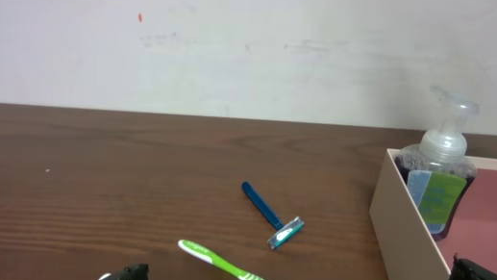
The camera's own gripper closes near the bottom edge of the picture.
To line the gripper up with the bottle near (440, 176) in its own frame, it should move 145 mm right and 71 mm down.
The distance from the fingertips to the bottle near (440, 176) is 258 mm.
